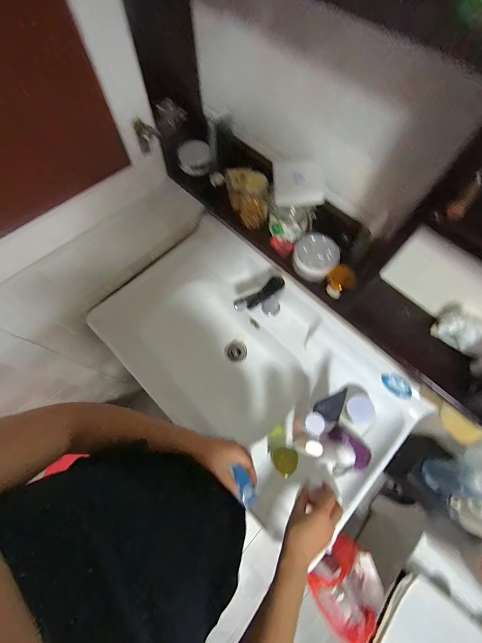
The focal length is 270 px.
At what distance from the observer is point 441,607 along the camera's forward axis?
1.04 metres

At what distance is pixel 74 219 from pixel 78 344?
0.41 meters

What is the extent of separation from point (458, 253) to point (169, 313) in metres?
0.70

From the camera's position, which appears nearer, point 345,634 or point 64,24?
point 64,24

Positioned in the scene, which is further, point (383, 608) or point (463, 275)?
point (383, 608)

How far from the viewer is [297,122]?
0.46m

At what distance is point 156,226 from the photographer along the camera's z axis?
0.70 metres

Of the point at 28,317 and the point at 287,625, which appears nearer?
the point at 287,625

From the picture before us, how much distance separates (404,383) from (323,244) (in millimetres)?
405

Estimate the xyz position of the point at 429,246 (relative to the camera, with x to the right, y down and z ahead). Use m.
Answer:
(0.278, -0.111, 0.400)

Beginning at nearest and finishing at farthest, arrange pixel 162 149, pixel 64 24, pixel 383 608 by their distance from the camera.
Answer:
pixel 64 24 → pixel 162 149 → pixel 383 608

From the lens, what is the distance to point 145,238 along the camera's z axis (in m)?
0.71

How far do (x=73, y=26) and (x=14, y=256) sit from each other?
14.27 inches

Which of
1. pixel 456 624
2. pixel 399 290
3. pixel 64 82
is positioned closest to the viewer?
pixel 64 82

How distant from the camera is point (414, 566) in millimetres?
860

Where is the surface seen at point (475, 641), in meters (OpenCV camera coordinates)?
(0.781, 1.066, 0.902)

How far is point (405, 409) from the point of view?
0.65 meters

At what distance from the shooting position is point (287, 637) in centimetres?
37.5

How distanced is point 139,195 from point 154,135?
0.413 ft

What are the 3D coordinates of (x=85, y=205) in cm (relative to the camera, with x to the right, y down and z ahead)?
(-29.5, -22.0, 51.3)

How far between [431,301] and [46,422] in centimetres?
58.3

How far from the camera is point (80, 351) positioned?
0.83m

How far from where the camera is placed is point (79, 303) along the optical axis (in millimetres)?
702
